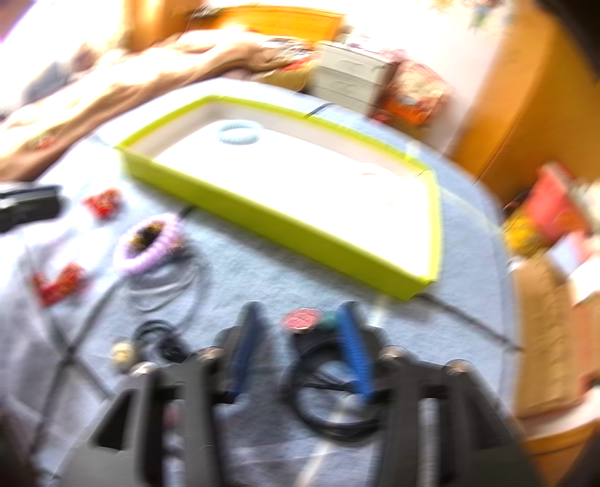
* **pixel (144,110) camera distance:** 250 millimeters.
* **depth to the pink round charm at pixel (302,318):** 121 millimeters.
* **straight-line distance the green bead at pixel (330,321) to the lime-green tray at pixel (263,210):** 74 millimeters.
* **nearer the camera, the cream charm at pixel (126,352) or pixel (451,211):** The cream charm at pixel (126,352).
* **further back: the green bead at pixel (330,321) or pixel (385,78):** Pixel (385,78).
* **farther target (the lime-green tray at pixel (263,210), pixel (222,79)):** Pixel (222,79).
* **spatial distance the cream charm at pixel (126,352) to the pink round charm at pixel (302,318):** 100 millimeters.
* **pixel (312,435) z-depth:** 94 millimeters.
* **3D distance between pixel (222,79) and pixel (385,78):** 1120 millimeters.
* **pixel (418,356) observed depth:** 127 millimeters.
